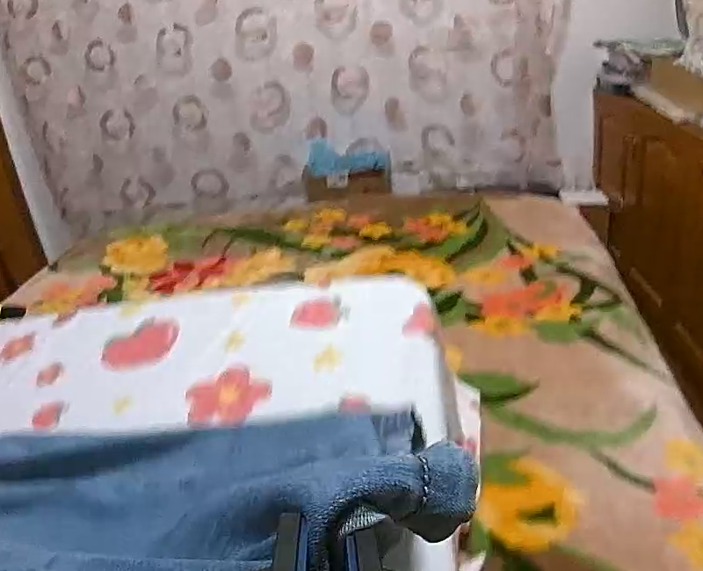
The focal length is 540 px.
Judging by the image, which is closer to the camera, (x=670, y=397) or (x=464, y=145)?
(x=670, y=397)

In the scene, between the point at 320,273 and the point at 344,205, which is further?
the point at 344,205

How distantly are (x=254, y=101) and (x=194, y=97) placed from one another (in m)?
0.229

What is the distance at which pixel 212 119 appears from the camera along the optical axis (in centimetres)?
200.8

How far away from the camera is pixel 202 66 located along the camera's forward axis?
191.5 centimetres

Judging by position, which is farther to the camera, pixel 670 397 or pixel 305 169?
pixel 305 169

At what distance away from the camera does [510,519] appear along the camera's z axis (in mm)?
502

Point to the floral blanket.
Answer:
[583, 497]

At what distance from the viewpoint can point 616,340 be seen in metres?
0.784

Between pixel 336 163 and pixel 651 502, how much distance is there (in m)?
1.677

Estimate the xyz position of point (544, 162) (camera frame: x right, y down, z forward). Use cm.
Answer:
(71.4, -48.3, 195.6)

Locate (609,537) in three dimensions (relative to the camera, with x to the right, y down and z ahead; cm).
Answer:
(25.6, 23.1, 45.5)

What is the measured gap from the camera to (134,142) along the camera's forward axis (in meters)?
2.042

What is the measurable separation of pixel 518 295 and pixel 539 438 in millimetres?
383

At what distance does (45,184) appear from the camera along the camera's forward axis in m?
2.116

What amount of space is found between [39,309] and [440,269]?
0.895 metres

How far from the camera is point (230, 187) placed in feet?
6.968

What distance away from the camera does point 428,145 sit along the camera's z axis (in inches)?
78.94
